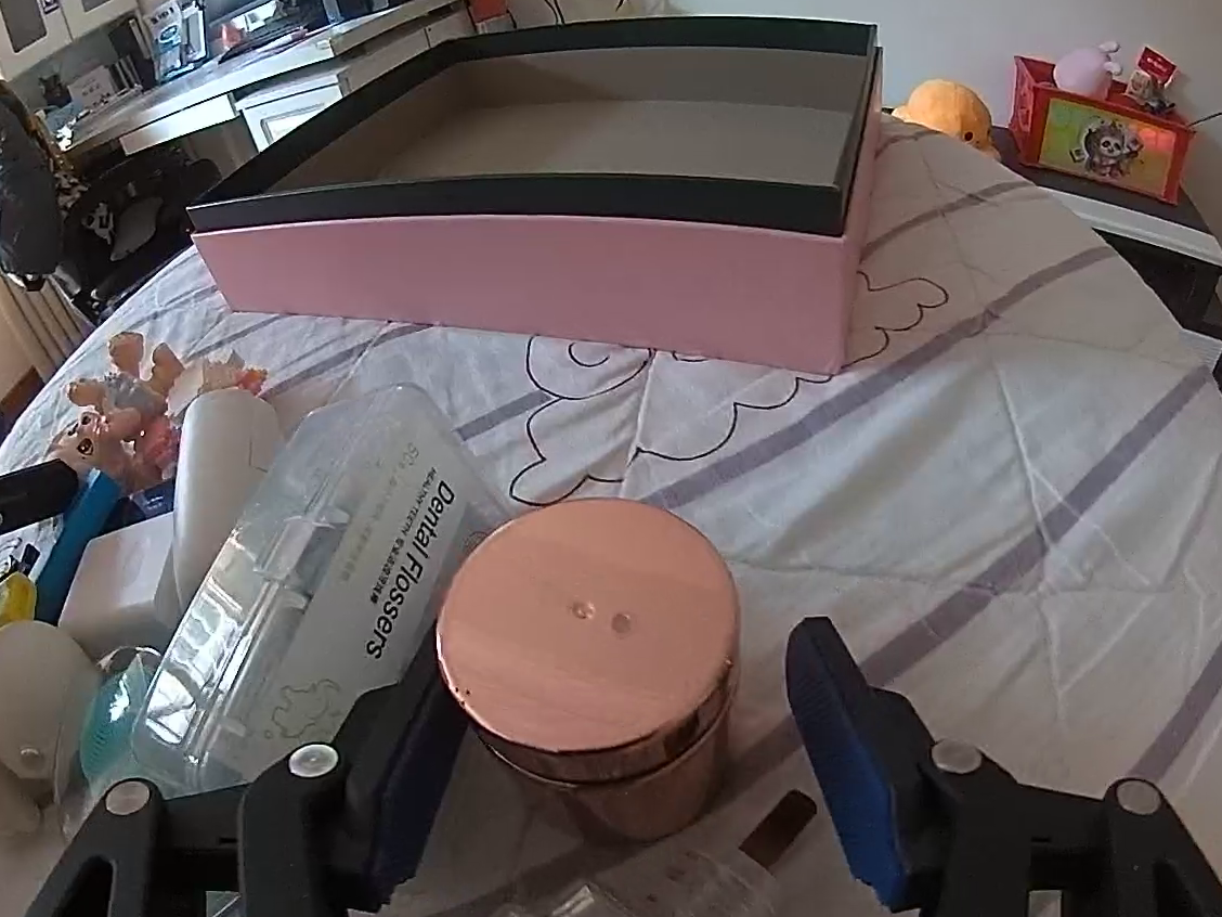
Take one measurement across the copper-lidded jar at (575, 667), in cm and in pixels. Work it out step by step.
True span ≈ 4.1 cm
Edges: (437, 661), (738, 675)
Apparent span = √((738 - 437)² + (675 - 661)²) = 301 px
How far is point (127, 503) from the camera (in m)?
0.180
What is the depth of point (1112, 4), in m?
0.775
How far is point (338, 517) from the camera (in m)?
0.104
